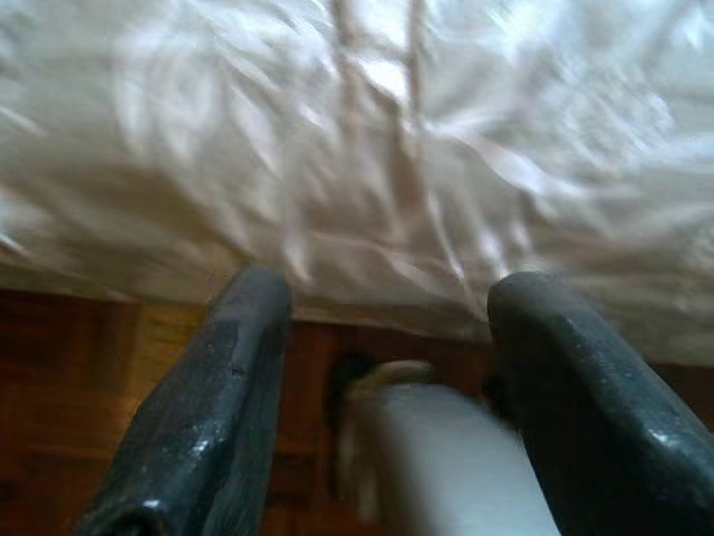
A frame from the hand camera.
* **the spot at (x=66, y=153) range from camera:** 228 mm
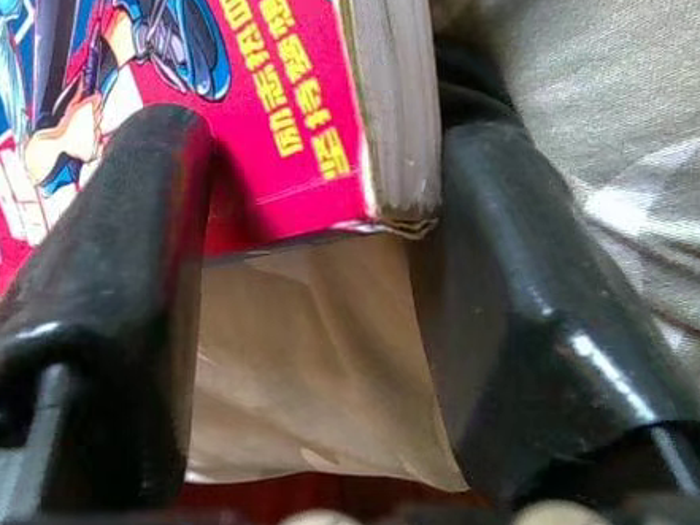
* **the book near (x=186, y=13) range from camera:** 94 mm
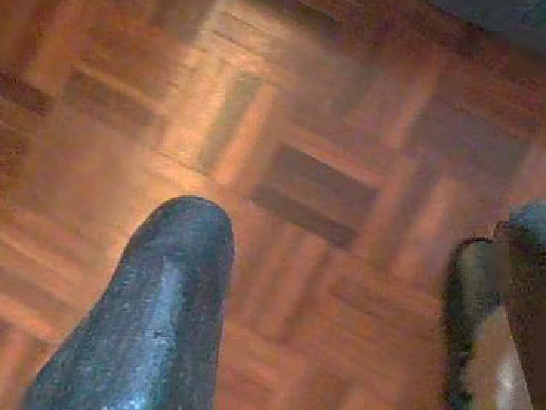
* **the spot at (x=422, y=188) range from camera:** 647 mm
